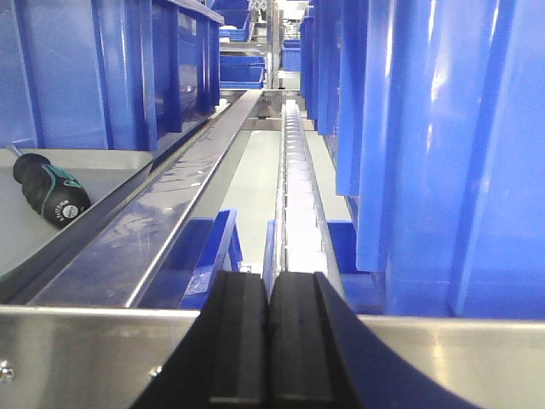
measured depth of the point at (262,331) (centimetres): 8.3
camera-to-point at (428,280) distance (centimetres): 18.6
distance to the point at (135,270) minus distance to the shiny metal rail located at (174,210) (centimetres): -6.1
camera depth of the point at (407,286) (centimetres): 18.9
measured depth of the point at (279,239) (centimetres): 29.1
